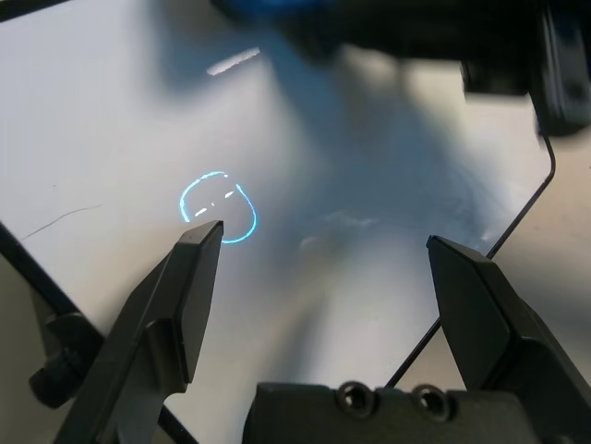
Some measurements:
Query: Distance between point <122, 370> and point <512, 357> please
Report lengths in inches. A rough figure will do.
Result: 3 inches.
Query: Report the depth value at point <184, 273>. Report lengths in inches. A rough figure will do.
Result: 3 inches.
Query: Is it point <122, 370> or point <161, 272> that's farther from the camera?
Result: Point <161, 272>.
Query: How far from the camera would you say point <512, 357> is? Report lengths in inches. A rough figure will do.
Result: 3 inches.
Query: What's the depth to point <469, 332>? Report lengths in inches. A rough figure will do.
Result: 4 inches.
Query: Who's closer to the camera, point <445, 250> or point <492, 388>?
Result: Point <492, 388>.
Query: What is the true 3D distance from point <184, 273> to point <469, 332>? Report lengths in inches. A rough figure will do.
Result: 3 inches.
